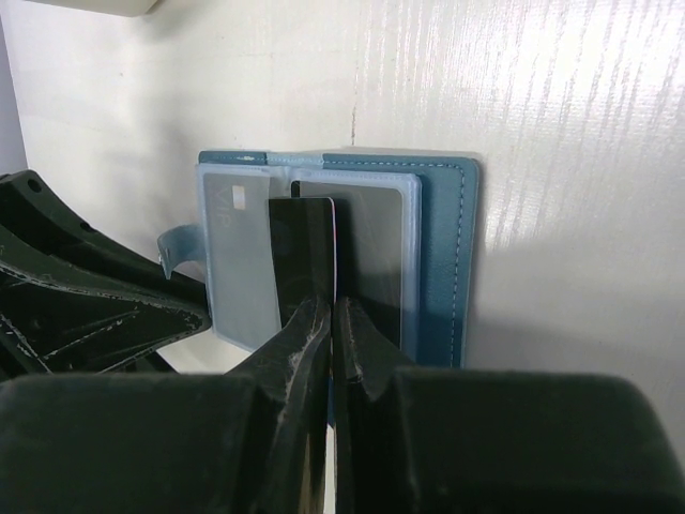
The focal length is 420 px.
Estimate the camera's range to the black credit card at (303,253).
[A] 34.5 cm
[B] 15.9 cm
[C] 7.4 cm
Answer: B
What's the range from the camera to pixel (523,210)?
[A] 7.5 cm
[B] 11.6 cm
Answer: B
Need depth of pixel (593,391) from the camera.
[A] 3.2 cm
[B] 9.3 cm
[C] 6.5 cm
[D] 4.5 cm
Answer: A
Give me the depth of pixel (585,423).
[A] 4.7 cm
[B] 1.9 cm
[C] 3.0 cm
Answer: C
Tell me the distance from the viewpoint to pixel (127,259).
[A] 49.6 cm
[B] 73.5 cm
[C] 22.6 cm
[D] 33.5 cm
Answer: C
